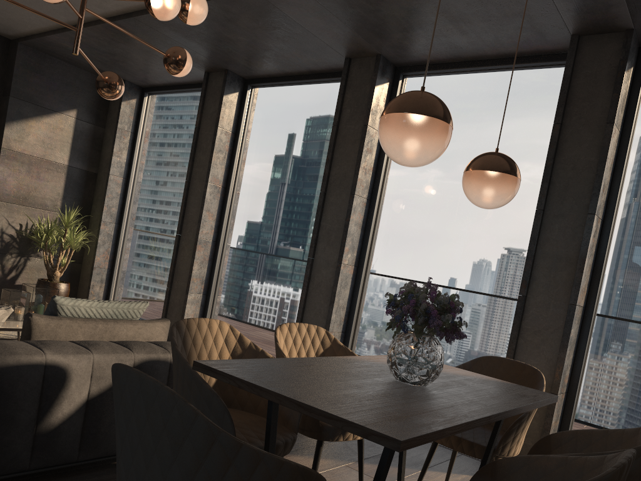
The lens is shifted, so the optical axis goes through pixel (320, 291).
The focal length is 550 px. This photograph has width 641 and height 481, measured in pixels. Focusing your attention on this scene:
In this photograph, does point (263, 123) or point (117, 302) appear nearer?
point (117, 302)

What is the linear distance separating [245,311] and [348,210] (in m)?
1.73

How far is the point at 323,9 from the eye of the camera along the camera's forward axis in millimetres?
4080

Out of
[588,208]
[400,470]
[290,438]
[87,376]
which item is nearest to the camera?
[290,438]

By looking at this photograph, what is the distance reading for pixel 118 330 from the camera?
2810 millimetres

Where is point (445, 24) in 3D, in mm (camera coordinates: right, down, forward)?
(894, -1907, 3958)

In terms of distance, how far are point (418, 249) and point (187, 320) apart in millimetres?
2817

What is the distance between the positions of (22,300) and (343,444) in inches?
103

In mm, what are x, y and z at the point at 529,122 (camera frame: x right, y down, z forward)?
(1585, -1276, 4183)

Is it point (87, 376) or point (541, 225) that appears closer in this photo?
point (87, 376)

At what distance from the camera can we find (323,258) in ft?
16.1

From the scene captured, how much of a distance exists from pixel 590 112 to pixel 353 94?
78.2 inches

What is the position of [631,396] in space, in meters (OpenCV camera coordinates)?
(2.05, 0.70, 3.64)

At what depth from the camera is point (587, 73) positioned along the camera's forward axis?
371cm

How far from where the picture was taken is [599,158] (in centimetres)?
360

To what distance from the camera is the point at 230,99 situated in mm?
5931

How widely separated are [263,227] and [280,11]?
214 cm

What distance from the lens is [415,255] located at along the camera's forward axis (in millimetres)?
4671

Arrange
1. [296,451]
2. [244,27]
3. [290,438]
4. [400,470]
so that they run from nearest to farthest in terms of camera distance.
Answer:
[290,438] < [400,470] < [296,451] < [244,27]

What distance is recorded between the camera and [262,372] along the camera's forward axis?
70.4 inches

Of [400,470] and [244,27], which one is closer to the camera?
[400,470]

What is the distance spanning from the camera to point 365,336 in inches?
193

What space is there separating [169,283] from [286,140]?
2030 millimetres
